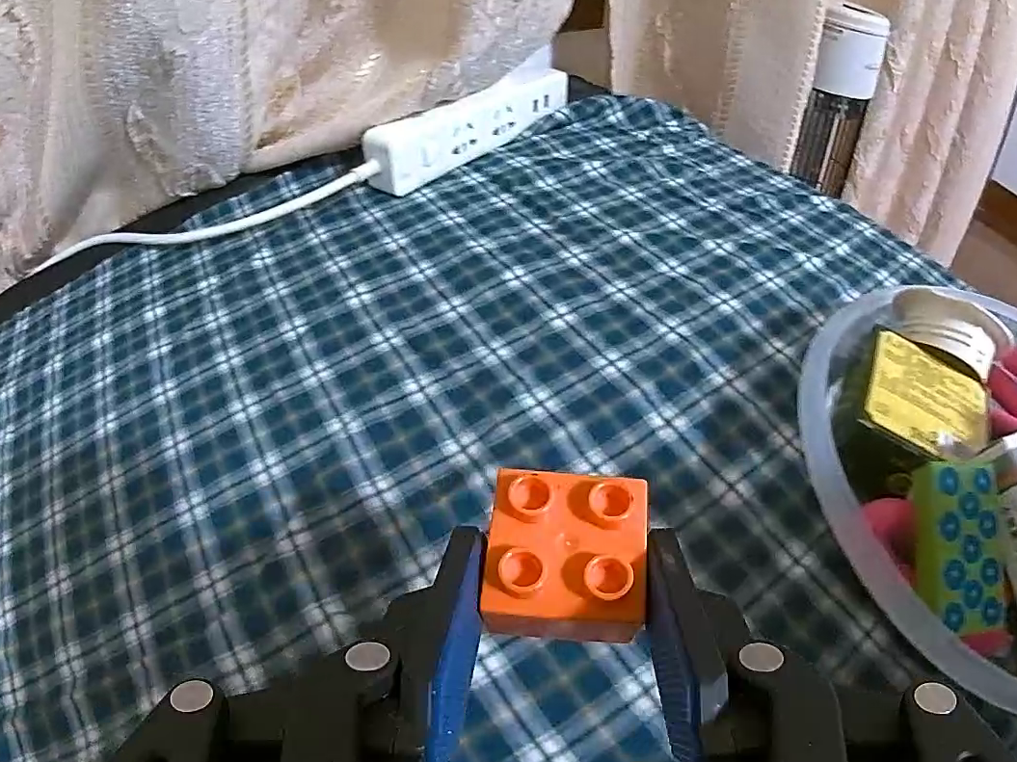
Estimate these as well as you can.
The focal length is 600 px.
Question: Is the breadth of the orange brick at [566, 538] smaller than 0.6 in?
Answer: no

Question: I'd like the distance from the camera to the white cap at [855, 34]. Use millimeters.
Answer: 479 mm

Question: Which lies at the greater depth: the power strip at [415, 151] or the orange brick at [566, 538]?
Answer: the power strip

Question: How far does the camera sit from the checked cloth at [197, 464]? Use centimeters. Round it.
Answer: 22 cm

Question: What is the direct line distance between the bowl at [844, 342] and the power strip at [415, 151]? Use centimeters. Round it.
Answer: 29 cm

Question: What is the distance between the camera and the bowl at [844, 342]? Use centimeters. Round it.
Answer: 24 cm

